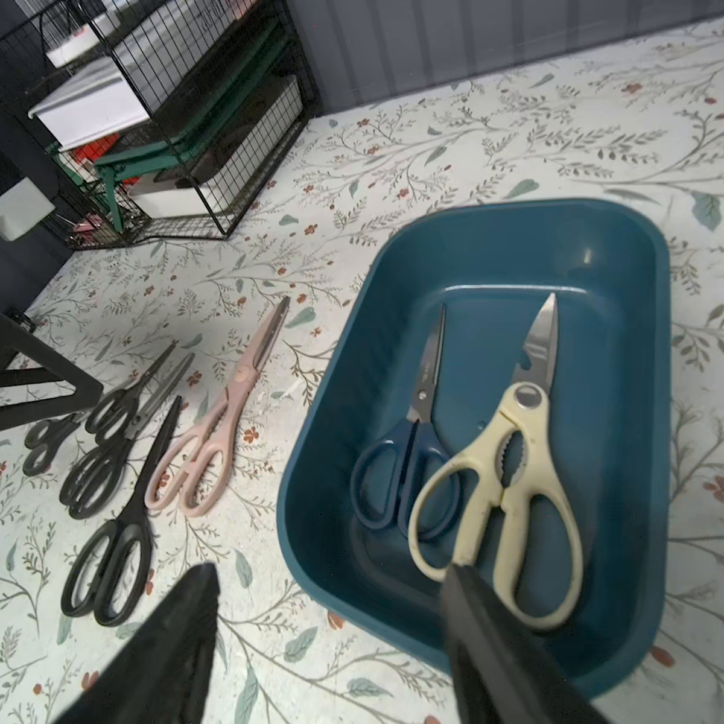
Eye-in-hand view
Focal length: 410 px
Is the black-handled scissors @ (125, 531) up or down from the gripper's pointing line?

down

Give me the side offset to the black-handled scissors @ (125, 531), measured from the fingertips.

17.0 centimetres left

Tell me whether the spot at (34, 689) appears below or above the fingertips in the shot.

below

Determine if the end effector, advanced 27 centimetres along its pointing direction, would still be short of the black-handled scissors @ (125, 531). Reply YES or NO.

NO

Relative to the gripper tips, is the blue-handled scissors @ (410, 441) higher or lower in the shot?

higher

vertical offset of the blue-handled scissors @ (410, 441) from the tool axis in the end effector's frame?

7.9 centimetres down

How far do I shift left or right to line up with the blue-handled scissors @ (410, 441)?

4.8 centimetres right

